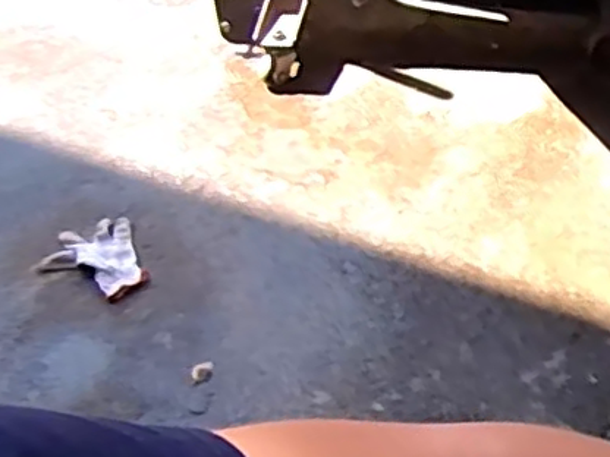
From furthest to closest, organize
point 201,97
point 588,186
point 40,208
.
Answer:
point 201,97 → point 40,208 → point 588,186

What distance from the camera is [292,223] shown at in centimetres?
125.3

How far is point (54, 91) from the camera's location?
1.641 m

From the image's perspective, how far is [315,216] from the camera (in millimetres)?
1251

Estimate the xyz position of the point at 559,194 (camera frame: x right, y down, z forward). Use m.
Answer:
(0.373, -0.051, 1.213)

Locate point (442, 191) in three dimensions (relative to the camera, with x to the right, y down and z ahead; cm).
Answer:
(20.5, -5.6, 124.3)

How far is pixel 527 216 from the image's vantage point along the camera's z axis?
3.894ft

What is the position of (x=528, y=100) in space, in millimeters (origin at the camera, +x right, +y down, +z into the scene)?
(372, -214, 1378)

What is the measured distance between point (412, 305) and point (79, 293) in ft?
1.552

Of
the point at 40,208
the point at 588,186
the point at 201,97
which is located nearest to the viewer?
the point at 588,186

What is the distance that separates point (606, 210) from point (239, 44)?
2.541 feet

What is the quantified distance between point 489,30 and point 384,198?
0.383 m

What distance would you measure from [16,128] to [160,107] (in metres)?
0.268

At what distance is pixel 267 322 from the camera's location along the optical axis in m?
1.131

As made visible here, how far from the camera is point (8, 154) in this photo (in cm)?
146.6

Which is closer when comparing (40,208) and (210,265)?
(210,265)

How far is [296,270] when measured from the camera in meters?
1.177

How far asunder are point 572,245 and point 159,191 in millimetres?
646

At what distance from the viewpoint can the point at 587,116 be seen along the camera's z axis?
4.340ft

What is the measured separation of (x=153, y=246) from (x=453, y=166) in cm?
47.1

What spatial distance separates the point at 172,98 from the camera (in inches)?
59.91

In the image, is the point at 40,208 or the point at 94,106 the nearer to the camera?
the point at 40,208
